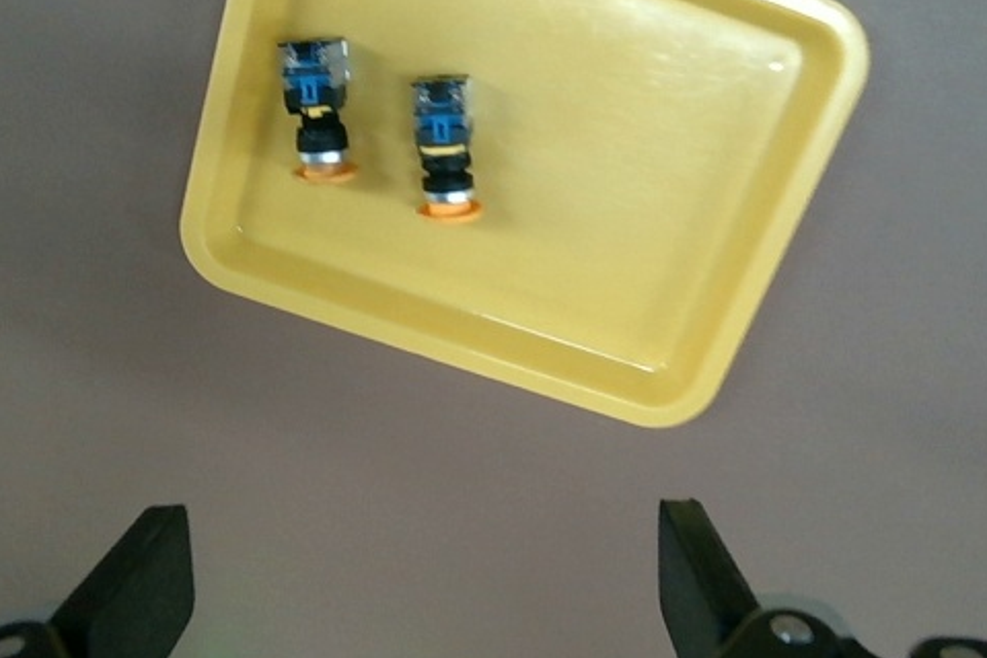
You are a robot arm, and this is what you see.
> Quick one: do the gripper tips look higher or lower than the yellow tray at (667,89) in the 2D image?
Lower.
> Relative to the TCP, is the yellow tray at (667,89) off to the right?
Yes.
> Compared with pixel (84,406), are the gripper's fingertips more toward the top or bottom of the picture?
Bottom.
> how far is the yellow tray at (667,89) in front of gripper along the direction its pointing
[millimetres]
295 millimetres.
